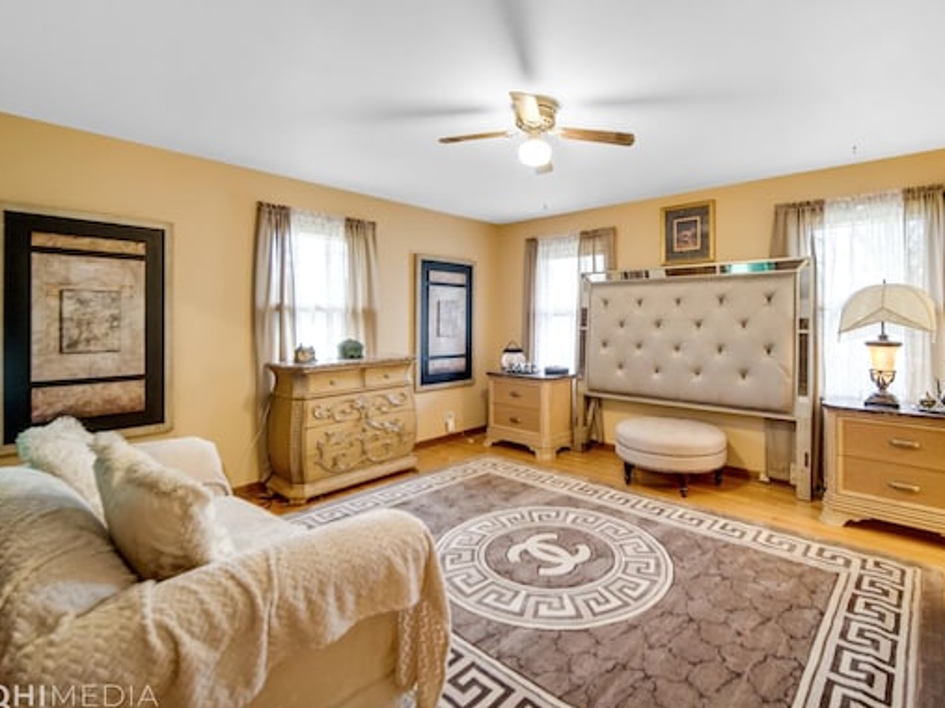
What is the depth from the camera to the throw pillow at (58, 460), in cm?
148.1
